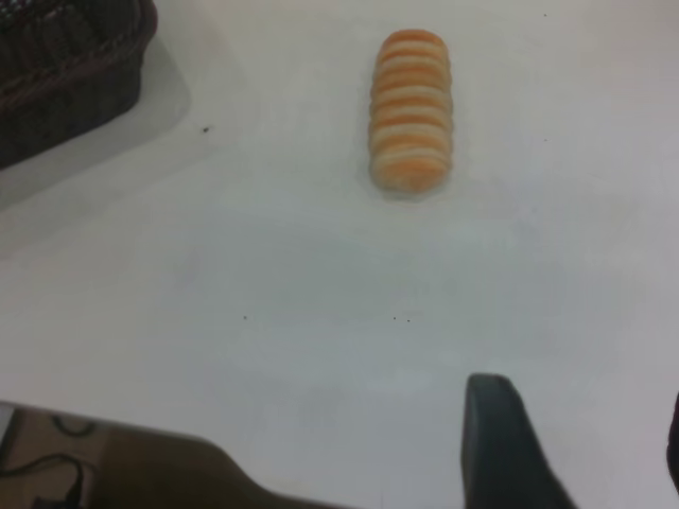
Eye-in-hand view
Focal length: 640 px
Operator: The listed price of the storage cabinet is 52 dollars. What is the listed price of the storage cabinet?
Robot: 52 dollars
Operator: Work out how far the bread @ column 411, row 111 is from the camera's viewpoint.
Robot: ~47.8 centimeters
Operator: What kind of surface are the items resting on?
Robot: They are resting on a plain white surface marked with a few small dark specks.
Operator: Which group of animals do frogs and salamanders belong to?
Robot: Frogs and salamanders are amphibians.
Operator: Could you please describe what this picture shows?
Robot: The picture shows a golden-brown, ridged piece of bread on a white surface, with part of a dark woven basket at the upper left and dark gripper fingers at the lower right.
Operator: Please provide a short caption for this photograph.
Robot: Ridged bread on a white surface
